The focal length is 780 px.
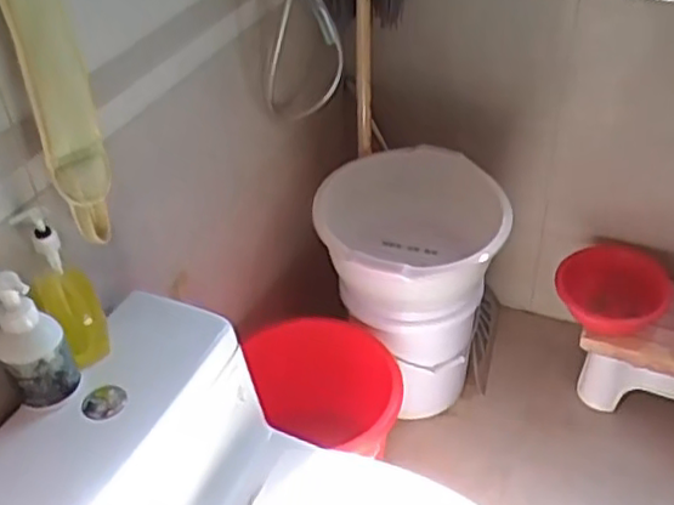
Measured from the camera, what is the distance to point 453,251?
221.8cm

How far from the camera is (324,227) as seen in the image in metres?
1.62

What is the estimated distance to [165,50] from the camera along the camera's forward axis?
1482mm

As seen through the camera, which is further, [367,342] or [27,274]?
[367,342]

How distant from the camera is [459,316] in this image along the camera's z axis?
1.67 m

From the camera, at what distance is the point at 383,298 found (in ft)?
5.29

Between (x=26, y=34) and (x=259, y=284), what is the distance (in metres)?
1.00

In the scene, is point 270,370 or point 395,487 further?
point 270,370

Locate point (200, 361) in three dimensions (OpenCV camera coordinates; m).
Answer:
(-0.207, 0.166, 1.204)

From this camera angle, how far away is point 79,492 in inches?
39.28

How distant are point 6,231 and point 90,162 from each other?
0.445ft

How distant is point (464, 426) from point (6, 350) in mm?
1192

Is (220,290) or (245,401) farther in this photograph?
(220,290)

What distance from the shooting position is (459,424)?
6.205ft

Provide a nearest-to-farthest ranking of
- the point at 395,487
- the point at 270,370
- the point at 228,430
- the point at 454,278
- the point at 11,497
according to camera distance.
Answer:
the point at 11,497
the point at 228,430
the point at 395,487
the point at 454,278
the point at 270,370

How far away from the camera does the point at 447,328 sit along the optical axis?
1679 mm

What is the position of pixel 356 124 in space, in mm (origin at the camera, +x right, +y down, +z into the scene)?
(46, -301, 1838)

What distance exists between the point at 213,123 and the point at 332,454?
704 millimetres

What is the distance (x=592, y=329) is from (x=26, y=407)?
1217 millimetres

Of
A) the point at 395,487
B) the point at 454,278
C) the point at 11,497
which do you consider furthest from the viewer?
the point at 454,278

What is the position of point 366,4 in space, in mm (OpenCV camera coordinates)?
(63, -534, 1679)

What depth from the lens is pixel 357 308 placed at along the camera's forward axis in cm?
168.6

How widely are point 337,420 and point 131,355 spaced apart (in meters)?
0.79
